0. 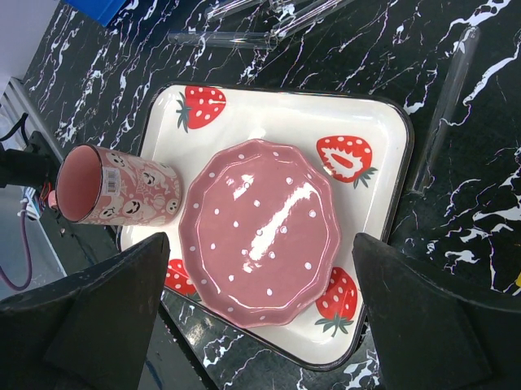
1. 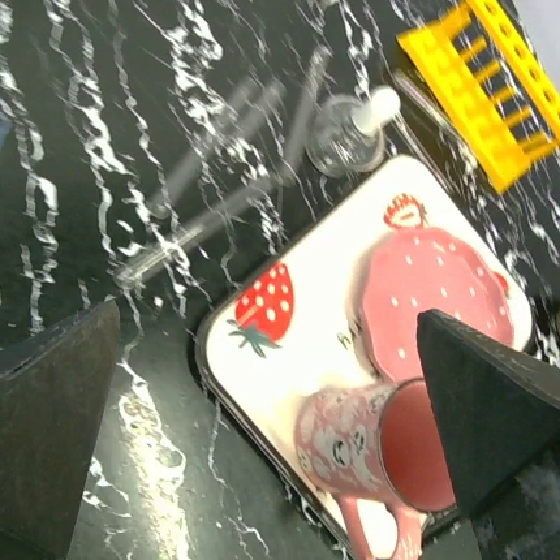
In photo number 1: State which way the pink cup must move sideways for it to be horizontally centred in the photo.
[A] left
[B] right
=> [A]
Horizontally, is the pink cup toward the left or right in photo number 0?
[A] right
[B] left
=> [B]
